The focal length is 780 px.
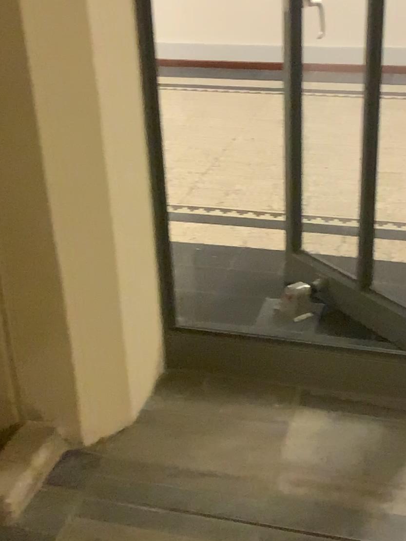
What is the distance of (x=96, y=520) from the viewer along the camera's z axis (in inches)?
77.0

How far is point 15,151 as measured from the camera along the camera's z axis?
1.84 m

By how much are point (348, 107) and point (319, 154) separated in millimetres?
234

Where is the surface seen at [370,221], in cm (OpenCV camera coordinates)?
(54, -16, 248)

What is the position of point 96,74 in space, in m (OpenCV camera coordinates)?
(-0.25, -0.46, 1.80)

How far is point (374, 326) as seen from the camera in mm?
2325

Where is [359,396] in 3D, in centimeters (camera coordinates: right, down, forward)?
(46, 37, 230)

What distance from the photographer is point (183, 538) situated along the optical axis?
74.2 inches

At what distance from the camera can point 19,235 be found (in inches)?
77.0

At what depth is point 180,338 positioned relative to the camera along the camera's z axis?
2.53 m

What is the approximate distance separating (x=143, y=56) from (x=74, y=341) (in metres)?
0.76

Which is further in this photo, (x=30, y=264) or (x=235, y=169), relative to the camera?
(x=235, y=169)

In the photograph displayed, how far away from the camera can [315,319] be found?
2617mm

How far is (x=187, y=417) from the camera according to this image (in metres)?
2.27

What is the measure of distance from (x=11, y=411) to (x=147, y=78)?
994 millimetres

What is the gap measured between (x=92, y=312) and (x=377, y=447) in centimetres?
84

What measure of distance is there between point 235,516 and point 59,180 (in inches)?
35.8

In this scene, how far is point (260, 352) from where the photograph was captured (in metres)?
2.40

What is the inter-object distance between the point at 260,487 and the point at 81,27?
1207 mm
